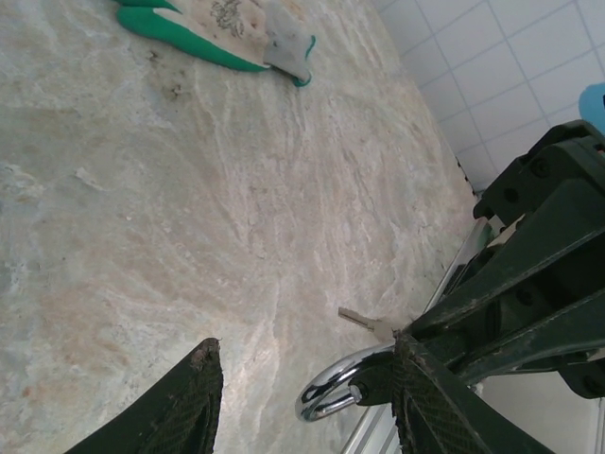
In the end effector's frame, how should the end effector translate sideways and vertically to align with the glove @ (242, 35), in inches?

left by 2.4, up by 2.9

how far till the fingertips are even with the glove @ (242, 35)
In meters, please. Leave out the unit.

0.331

